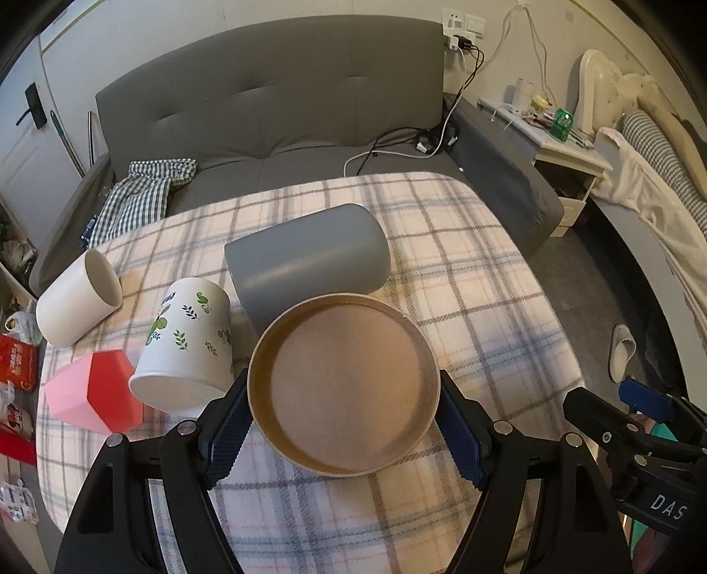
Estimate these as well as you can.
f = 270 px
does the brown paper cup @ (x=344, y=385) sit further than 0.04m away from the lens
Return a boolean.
true
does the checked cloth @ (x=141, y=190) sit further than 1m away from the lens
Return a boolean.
false
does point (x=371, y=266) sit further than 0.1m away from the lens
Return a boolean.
true
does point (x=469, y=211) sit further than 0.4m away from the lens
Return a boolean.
false
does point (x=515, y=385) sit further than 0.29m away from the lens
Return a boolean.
false
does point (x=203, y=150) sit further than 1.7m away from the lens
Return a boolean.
false
